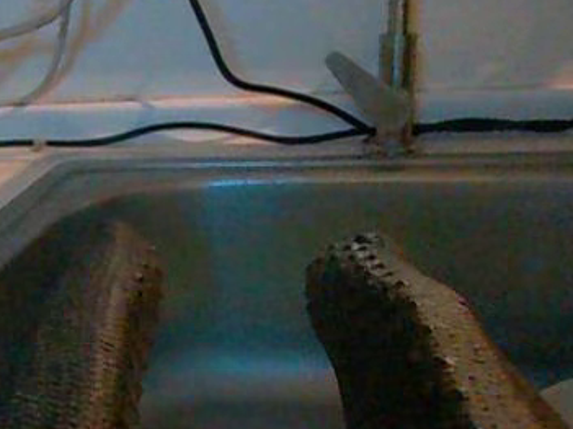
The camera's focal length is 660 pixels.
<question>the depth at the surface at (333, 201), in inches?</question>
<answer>Relative to the camera, the surface at (333, 201) sits at a depth of 18.8 in.</answer>
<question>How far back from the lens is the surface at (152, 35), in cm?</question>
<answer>The estimated depth of the surface at (152, 35) from the camera is 51.2 cm.</answer>
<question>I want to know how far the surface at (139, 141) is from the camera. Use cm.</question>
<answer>From the lens, the surface at (139, 141) is about 52.9 cm away.</answer>
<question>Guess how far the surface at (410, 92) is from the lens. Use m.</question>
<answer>Measured from the camera, the surface at (410, 92) is 0.504 m away.</answer>
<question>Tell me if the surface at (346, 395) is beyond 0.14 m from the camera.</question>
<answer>No</answer>
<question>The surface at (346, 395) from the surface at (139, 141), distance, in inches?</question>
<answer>Going straight from the surface at (346, 395) to the surface at (139, 141) covers 18.2 in.</answer>
